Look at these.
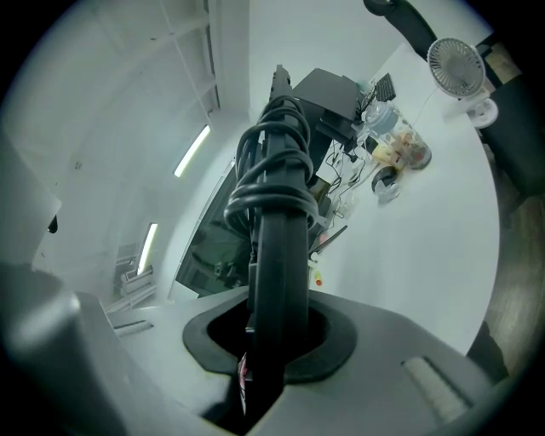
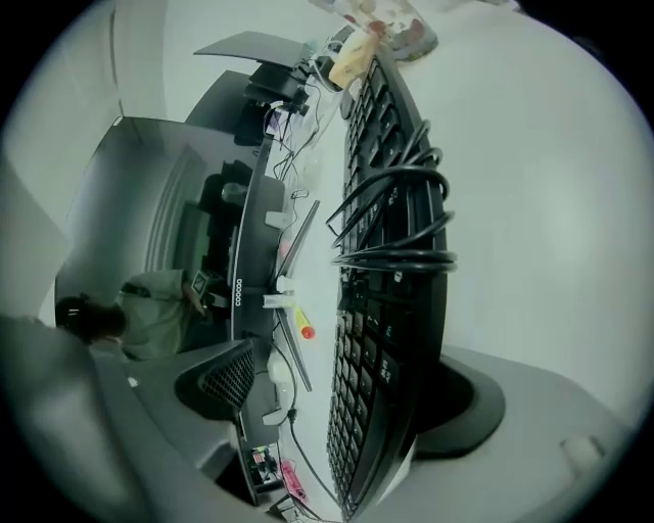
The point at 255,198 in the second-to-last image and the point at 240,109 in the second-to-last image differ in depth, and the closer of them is the point at 255,198 in the second-to-last image.
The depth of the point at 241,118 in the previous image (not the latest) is 3.08 metres.
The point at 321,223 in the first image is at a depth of 0.59 metres.
